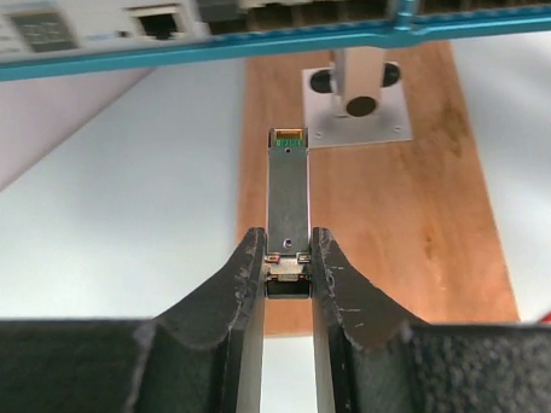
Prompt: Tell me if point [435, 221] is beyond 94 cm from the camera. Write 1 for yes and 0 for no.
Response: 0

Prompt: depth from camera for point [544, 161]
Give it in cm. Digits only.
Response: 42.0

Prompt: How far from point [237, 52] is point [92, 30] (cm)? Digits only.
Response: 4.6

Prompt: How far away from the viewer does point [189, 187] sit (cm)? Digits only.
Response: 45.5

